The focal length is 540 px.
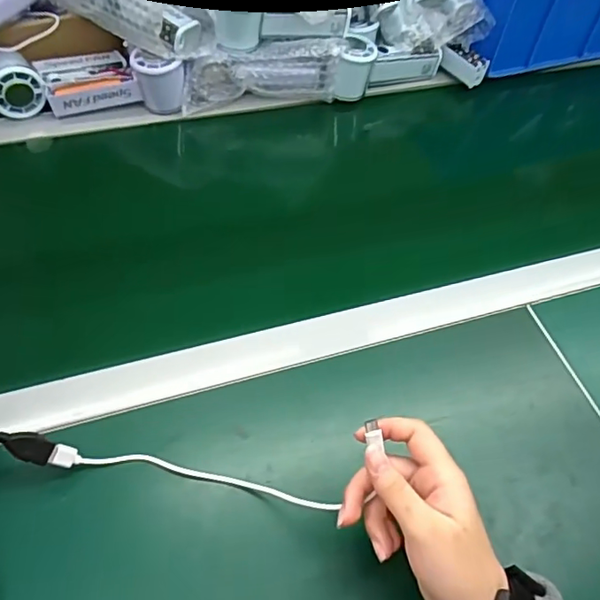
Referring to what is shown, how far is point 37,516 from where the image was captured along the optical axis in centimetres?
36.9

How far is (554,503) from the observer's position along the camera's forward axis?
0.404 meters

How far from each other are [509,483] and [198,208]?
608 millimetres

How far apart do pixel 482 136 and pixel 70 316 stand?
69.2cm

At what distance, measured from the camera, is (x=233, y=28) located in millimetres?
591

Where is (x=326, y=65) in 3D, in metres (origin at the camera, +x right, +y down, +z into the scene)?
(0.030, -0.268, 0.619)

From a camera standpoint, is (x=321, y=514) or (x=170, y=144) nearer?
(x=321, y=514)

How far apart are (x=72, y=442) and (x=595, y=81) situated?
882mm

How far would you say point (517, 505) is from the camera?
15.79 inches

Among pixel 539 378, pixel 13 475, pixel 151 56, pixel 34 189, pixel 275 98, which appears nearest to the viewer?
pixel 13 475

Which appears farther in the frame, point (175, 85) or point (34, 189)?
point (34, 189)

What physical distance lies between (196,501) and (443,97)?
0.609 meters

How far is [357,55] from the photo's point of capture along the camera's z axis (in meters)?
0.627

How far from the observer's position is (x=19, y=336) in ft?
2.577

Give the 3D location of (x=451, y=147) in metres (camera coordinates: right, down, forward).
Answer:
(0.232, -0.234, 0.827)

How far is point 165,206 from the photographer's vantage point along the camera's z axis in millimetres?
835

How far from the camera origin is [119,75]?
1.971 feet

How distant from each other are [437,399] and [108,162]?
22.70 inches

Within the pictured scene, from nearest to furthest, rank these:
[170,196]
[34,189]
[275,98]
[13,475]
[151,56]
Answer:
[13,475] → [151,56] → [275,98] → [34,189] → [170,196]

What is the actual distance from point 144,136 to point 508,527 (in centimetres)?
57.1

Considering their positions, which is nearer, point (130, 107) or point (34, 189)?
point (130, 107)

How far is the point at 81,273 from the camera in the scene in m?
0.821

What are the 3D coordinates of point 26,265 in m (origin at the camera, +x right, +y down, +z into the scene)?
(-0.390, -0.049, 0.773)
